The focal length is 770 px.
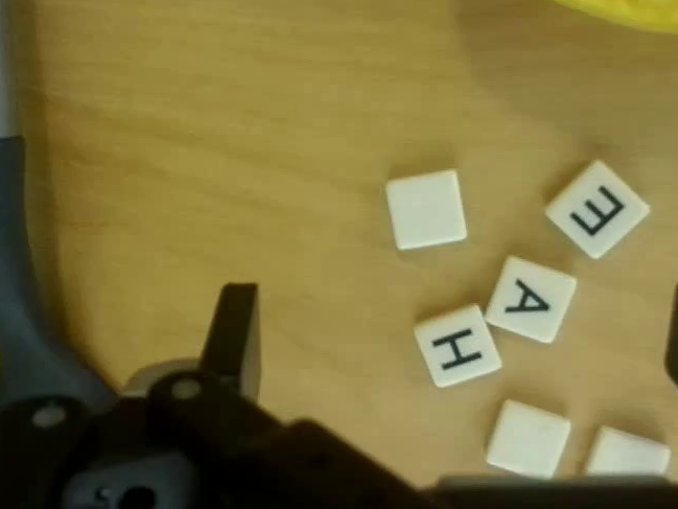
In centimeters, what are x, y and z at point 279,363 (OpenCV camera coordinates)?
(-1.7, 3.1, 22.0)

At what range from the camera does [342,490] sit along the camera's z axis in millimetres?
88

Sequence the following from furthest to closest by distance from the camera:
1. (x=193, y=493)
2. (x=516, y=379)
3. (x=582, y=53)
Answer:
1. (x=516, y=379)
2. (x=582, y=53)
3. (x=193, y=493)

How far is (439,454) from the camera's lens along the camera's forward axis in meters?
0.220

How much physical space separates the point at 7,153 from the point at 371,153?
92 mm

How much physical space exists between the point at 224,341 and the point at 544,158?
104 millimetres

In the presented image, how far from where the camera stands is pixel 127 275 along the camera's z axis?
0.720 ft

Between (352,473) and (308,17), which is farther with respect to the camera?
(308,17)

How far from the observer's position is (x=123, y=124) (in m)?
0.208

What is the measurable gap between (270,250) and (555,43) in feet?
0.301

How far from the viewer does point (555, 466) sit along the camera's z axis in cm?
21.2

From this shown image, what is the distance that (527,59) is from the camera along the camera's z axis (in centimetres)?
19.0

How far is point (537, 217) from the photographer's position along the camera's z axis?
0.199 m

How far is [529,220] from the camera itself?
20.0cm

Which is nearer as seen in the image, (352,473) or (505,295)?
(352,473)

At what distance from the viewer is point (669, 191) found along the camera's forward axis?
7.60 inches

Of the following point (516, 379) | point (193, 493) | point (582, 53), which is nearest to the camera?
point (193, 493)

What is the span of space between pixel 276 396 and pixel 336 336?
1.03 inches

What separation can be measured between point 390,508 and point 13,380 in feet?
0.559

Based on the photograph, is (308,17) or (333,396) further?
(333,396)

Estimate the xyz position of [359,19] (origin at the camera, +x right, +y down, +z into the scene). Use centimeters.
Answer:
(0.5, -6.0, 19.3)

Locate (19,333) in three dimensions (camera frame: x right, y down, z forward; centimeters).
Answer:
(-8.7, 2.2, 21.0)

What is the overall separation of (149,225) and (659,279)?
137mm
